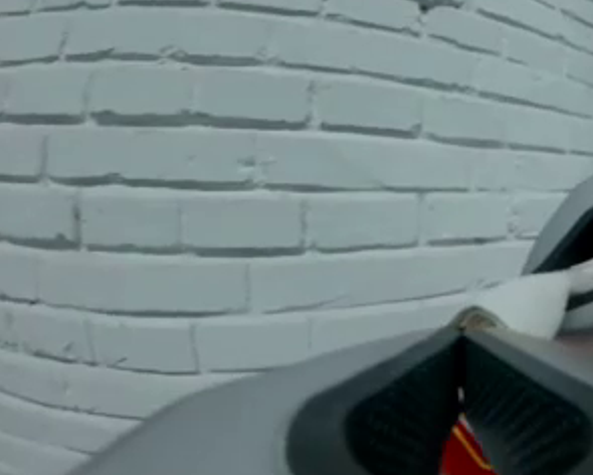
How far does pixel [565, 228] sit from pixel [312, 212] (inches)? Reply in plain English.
As the crow flies, pixel [312, 212] to pixel [565, 228] is 9.3 inches.
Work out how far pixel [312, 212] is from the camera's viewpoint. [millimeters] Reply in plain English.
Measured from the camera, pixel [312, 212] is 321 millimeters away.
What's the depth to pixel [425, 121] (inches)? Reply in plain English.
Pixel [425, 121] lies at roughly 11.9 inches from the camera.
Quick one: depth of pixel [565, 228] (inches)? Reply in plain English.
The distance between the lens and pixel [565, 228] is 5.4 inches.
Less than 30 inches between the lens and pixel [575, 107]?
yes
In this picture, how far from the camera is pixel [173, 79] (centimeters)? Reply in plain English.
Measured from the camera, pixel [173, 79] is 30.6 centimeters away.
